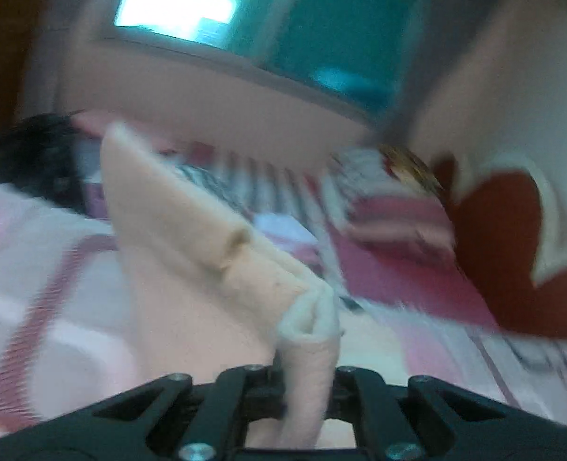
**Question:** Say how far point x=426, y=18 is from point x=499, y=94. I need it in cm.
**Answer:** Roughly 58.7 centimeters

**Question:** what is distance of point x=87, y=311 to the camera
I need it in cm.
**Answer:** Roughly 27.0 centimeters

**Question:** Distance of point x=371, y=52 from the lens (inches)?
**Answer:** Roughly 70.3 inches

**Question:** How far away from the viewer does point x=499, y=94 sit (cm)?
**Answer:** Roughly 160.2 centimeters

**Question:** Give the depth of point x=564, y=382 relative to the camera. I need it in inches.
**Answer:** Roughly 18.5 inches

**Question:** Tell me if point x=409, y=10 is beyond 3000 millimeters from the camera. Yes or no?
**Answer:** No

